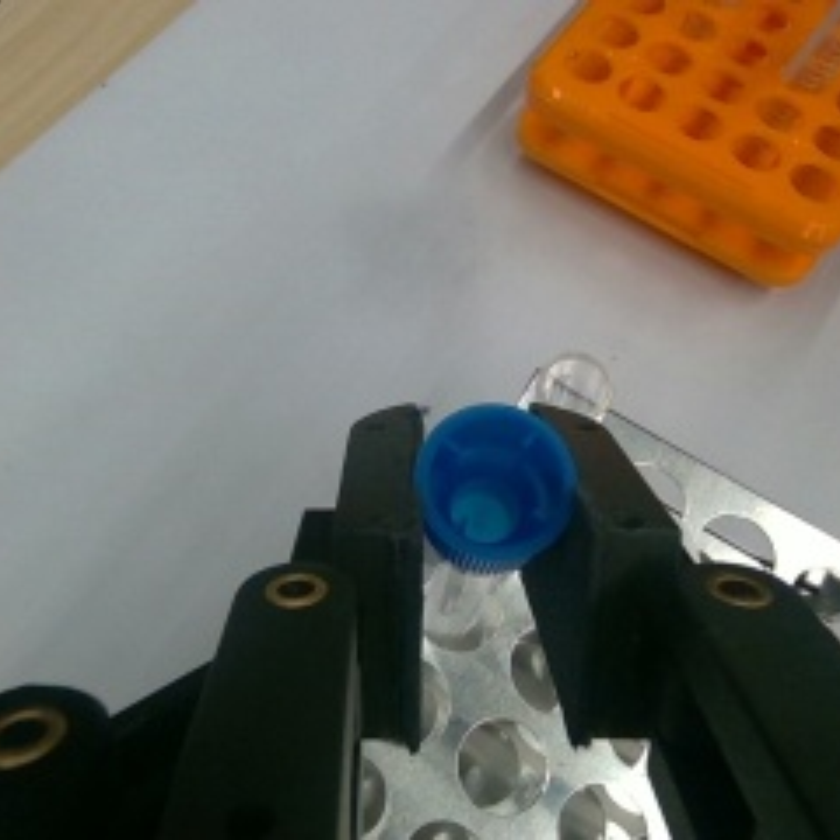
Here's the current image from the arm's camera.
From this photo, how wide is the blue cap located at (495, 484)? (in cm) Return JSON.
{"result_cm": 1.8}
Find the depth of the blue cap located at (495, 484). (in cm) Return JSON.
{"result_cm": 9.3}
